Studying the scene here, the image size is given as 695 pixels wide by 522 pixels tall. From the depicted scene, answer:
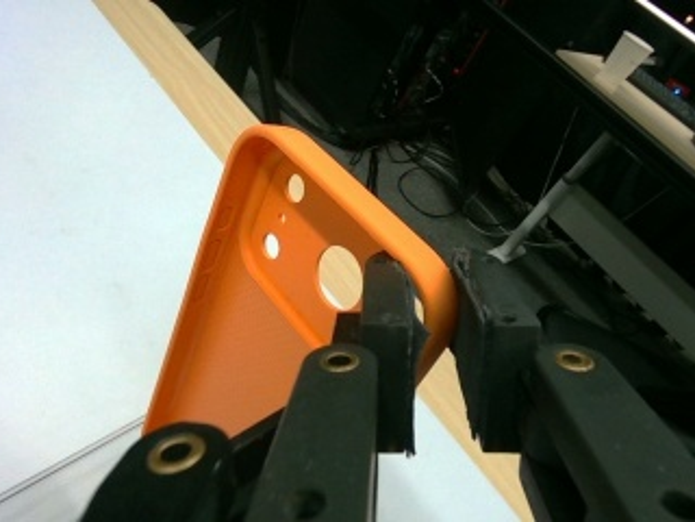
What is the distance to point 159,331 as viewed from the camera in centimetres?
31.3

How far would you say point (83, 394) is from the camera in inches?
10.68

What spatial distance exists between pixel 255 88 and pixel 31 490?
1687 mm

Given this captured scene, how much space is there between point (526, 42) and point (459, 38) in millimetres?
1073

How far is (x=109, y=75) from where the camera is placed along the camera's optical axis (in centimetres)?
46.2

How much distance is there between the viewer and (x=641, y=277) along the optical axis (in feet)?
4.461

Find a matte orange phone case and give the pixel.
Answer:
(259,294)

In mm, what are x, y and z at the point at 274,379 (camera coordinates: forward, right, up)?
(145, -22, -36)

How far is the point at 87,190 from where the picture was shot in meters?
0.365

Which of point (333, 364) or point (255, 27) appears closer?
point (333, 364)

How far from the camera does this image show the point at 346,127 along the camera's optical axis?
1.706 m

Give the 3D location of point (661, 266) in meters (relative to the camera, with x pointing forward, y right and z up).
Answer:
(1.326, 0.939, -0.016)

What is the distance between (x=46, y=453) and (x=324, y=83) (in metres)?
1.565

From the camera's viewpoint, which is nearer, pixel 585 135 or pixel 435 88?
pixel 585 135

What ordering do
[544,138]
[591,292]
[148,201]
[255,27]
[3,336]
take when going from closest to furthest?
1. [3,336]
2. [148,201]
3. [255,27]
4. [544,138]
5. [591,292]

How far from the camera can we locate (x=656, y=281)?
1.331 metres

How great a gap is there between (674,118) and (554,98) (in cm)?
57.7

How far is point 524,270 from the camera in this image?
169.2cm
